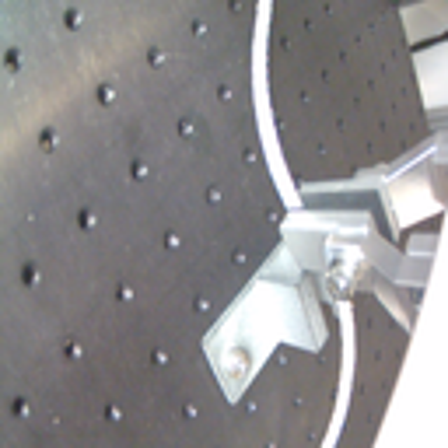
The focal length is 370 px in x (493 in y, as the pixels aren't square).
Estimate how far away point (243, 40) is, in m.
0.163
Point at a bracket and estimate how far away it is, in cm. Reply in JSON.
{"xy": [271, 313], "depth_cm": 16.6}
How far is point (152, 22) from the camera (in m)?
0.135
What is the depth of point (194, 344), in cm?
14.7
